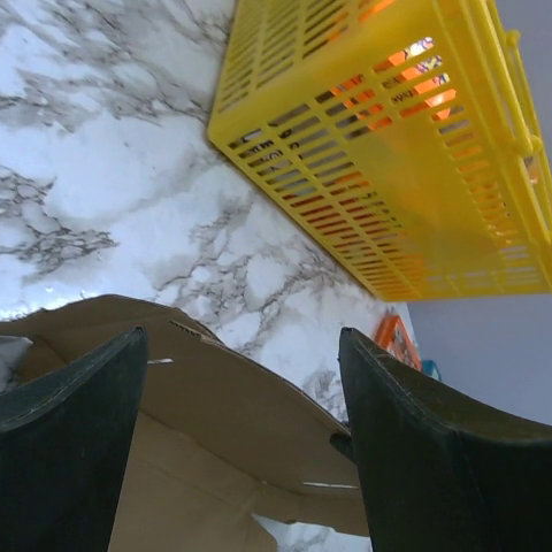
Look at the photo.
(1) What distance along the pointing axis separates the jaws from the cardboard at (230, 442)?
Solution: 30 mm forward.
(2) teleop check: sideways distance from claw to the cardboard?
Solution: I'd say 14 mm to the left.
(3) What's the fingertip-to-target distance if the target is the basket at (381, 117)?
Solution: approx 263 mm
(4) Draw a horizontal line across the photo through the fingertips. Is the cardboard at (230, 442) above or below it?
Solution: In the photo, the cardboard at (230, 442) is below the fingertips.
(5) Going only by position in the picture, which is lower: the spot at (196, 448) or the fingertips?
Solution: The spot at (196, 448) is lower in the picture.
